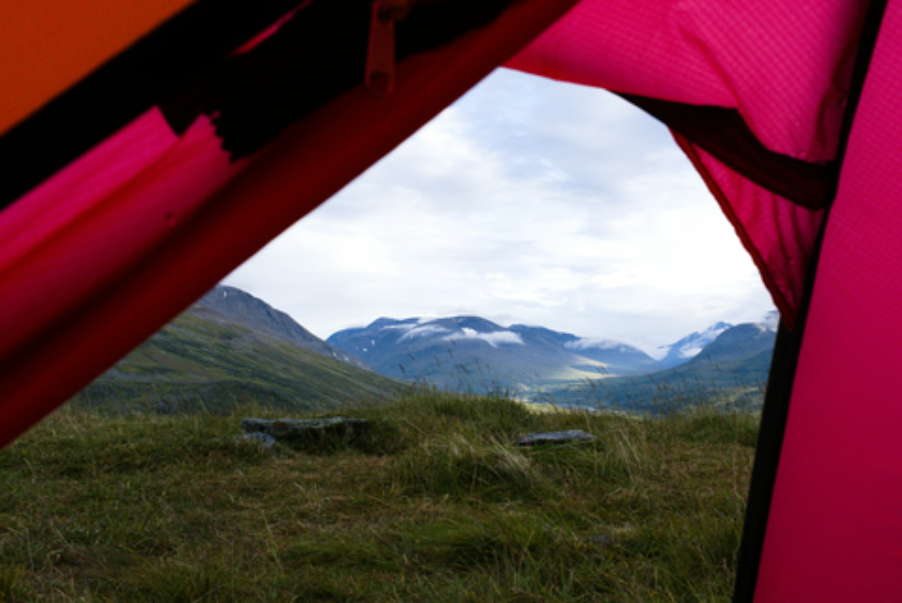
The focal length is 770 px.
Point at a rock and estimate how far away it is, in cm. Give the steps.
Position in the image: (307, 428)
Endpoints: (241, 428), (366, 428)
Span in the image = 366 - 241 = 125 px
Real span ≈ 80.0 cm
Depth = focal length * real span / span in the image = 770 * 80.0 / 125 = 492.8 cm
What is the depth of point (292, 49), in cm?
361.3
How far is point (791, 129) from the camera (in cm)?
381.9
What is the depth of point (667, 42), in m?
3.777
